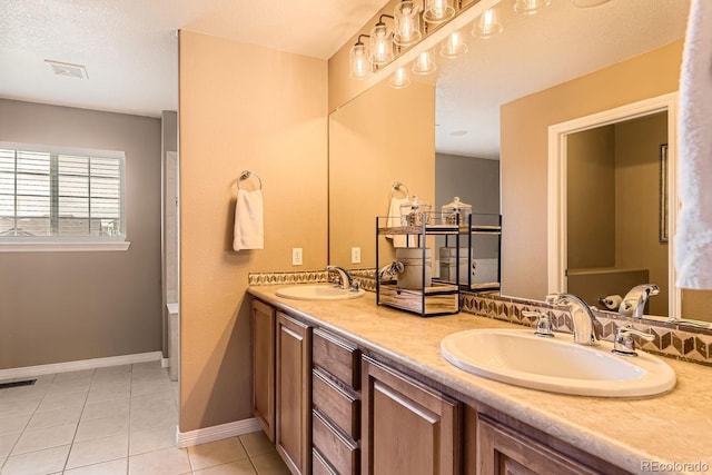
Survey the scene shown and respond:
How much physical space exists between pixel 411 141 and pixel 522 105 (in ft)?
2.28

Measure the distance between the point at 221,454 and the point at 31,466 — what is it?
3.07 feet

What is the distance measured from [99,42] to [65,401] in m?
2.45

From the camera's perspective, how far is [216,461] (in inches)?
86.0

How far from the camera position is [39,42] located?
96.0 inches

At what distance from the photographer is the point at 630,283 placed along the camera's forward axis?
3.77ft

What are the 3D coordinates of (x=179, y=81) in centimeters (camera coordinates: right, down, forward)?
(-100, -89, 234)

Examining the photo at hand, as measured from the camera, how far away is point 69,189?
371 centimetres

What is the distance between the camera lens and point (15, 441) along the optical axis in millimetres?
2367

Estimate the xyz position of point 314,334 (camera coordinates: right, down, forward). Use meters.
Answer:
(-0.17, 0.39, 1.66)

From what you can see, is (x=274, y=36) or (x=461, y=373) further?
(x=274, y=36)

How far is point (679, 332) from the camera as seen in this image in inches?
40.7

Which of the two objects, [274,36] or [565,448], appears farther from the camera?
[274,36]

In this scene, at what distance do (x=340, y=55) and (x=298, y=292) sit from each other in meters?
1.51

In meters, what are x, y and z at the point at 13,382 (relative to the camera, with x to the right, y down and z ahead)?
(-2.76, 1.17, 3.32)

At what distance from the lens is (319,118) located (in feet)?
9.05

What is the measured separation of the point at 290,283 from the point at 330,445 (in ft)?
4.14

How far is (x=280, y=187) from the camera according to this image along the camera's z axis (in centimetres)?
262

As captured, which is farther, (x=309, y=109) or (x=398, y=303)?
(x=309, y=109)

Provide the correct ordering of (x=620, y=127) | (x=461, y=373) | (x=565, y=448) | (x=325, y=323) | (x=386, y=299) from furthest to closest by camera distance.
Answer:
(x=386, y=299) → (x=325, y=323) → (x=620, y=127) → (x=461, y=373) → (x=565, y=448)

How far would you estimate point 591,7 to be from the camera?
125 cm

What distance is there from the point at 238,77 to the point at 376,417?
211cm

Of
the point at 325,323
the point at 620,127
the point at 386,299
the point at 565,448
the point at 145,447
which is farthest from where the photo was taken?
the point at 145,447
